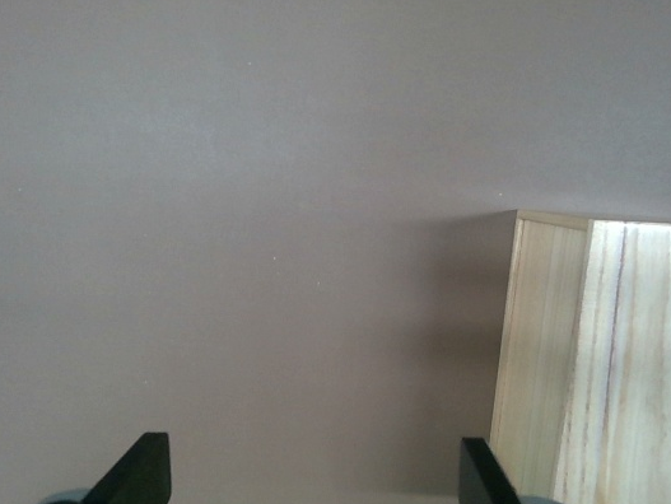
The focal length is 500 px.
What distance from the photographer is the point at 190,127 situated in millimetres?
640

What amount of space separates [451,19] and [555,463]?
20.28 inches

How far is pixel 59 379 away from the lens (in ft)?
2.255

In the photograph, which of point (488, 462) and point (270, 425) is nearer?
point (488, 462)

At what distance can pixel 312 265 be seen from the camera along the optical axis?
0.653m

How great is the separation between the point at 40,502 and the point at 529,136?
33.65 inches

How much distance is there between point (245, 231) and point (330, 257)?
11.7cm

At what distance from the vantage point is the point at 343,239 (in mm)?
647

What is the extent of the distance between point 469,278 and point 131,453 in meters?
0.562

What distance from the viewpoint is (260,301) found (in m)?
0.662

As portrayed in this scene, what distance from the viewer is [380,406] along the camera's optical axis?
671 millimetres

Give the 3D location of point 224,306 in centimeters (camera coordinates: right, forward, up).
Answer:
(-14.9, 66.5, -7.3)

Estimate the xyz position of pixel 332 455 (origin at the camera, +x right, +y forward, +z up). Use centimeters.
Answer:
(-0.4, 68.2, -28.7)

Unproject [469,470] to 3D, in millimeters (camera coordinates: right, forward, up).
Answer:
(38, 136, -62)

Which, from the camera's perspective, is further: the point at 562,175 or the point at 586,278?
the point at 562,175

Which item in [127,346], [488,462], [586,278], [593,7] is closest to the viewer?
[488,462]

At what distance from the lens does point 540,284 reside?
21.19 inches

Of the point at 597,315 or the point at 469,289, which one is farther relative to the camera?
the point at 469,289

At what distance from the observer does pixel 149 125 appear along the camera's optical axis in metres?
0.641

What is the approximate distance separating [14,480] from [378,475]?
531 millimetres

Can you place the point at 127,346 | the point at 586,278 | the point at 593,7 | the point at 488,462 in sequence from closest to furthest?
the point at 488,462 → the point at 586,278 → the point at 593,7 → the point at 127,346

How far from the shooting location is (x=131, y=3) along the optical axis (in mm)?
625

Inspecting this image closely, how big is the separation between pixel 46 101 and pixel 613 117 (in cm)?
71.6
